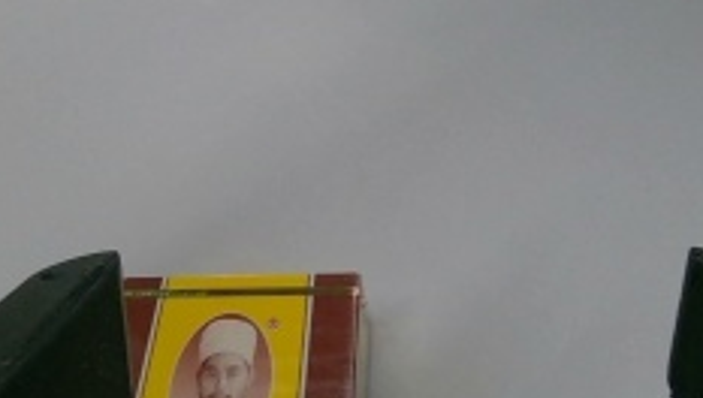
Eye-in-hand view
The photo places the surface at (478,212) at a depth of 0.182m.
The camera depth at the surface at (623,272) is 0.166m.
The range from the camera to the surface at (116,94) is 0.229m.
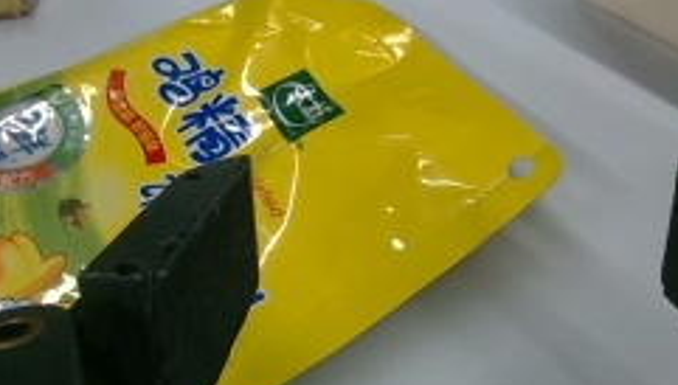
The photo places the surface at (23,91) at a depth of 0.213m.
The camera depth at the surface at (628,54) is 0.187m.
The range from the camera to the surface at (358,9) is 0.205m.
